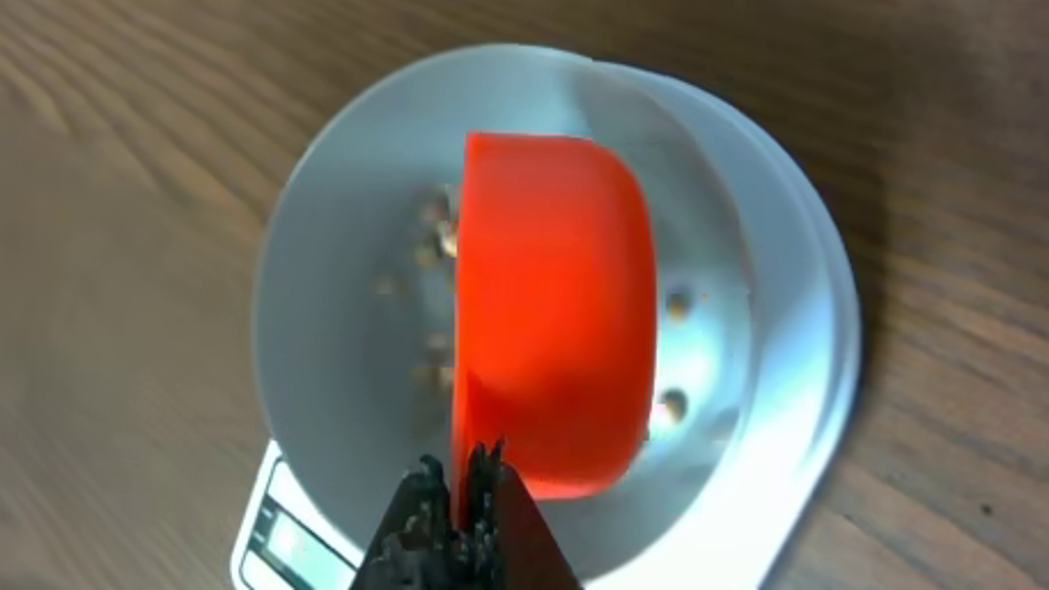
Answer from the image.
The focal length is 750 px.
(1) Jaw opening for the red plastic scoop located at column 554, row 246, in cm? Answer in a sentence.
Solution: From the image, the width of the red plastic scoop located at column 554, row 246 is estimated at 3.0 centimetres.
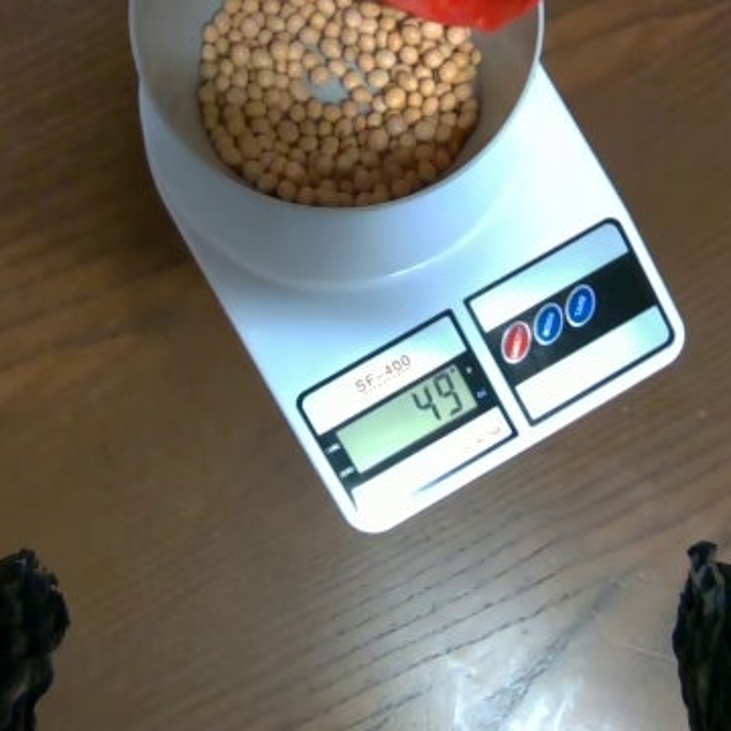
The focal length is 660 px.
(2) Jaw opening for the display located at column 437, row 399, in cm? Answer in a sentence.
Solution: From the image, the width of the display located at column 437, row 399 is estimated at 1.9 centimetres.
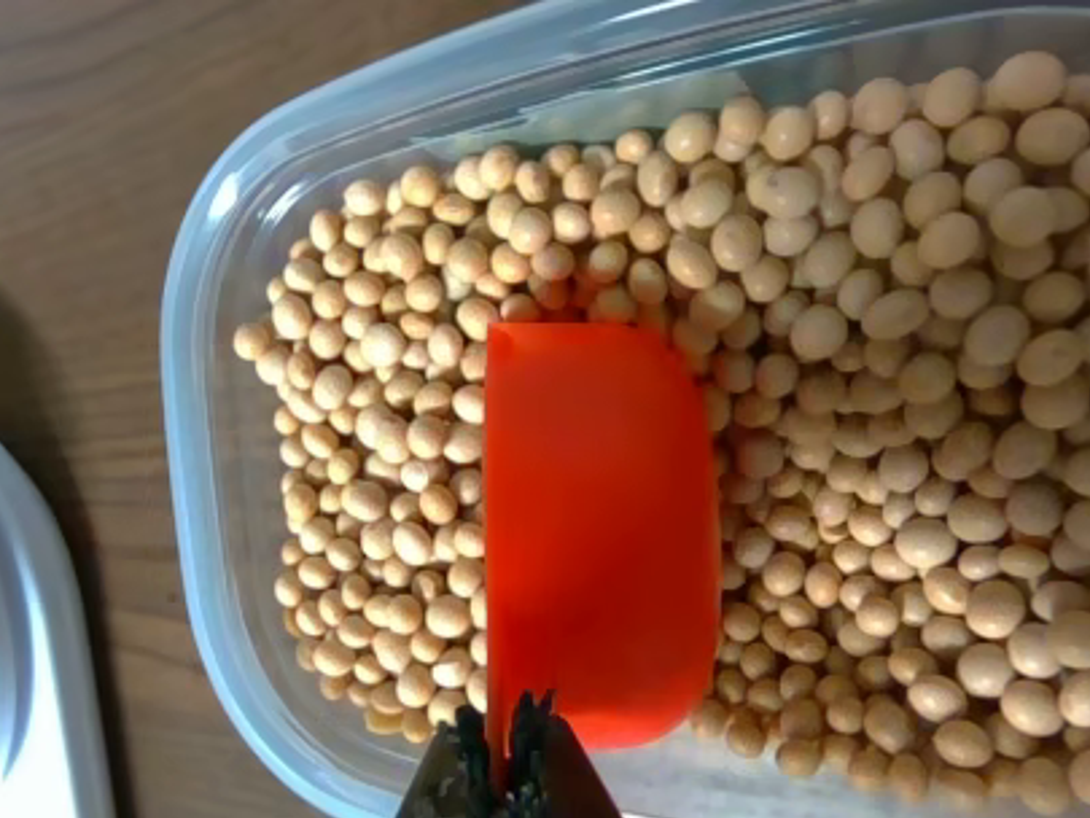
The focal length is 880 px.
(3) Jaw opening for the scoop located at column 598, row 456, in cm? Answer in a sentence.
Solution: From the image, the width of the scoop located at column 598, row 456 is estimated at 3.0 centimetres.
